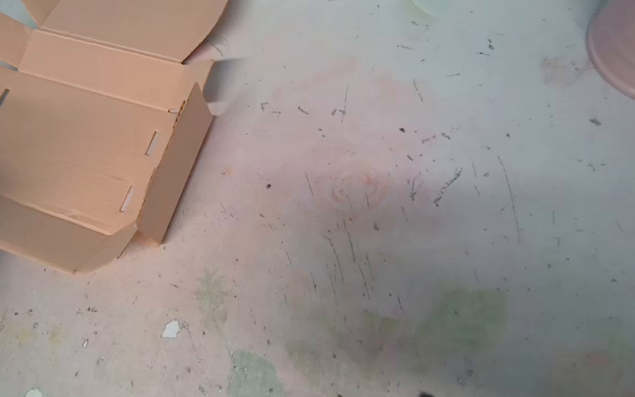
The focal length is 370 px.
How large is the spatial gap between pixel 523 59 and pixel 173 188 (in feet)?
0.81

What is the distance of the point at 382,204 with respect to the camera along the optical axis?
24.2 centimetres

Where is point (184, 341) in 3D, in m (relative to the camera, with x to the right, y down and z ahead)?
(-0.083, 0.083, 0.219)

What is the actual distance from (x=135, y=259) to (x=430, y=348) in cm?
19.1

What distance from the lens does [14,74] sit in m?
0.29

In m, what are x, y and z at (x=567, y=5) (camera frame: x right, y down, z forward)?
(0.168, -0.124, 0.285)

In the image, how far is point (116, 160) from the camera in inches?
10.75

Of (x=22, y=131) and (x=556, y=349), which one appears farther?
(x=22, y=131)

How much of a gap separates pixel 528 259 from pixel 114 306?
0.25 m

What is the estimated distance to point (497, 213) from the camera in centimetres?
23.4

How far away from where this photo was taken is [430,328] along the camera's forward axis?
0.696 ft

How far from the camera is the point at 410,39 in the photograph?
290 millimetres

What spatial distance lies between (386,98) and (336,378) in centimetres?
17.4

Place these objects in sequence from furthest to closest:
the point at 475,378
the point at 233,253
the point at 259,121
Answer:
the point at 259,121, the point at 233,253, the point at 475,378

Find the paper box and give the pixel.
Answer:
(70, 98)

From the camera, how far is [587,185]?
0.23m

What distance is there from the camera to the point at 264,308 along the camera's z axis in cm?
22.3

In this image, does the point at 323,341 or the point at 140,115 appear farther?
the point at 140,115
